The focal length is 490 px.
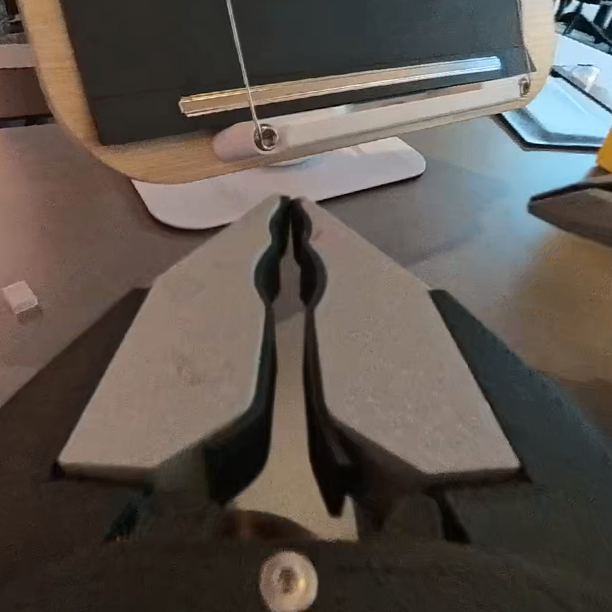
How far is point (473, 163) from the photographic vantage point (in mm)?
404

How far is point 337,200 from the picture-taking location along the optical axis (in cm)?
33.8

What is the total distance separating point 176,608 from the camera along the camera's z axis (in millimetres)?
52

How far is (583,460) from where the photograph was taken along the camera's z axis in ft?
0.23

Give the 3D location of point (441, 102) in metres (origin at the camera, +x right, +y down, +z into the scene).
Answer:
(0.073, -0.113, 0.251)

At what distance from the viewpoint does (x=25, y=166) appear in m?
0.31

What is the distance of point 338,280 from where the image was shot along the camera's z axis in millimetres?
99

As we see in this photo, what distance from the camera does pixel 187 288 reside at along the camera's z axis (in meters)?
0.10

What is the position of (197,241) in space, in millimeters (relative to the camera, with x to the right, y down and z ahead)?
(-66, -43, 287)

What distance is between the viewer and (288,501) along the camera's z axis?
0.642ft
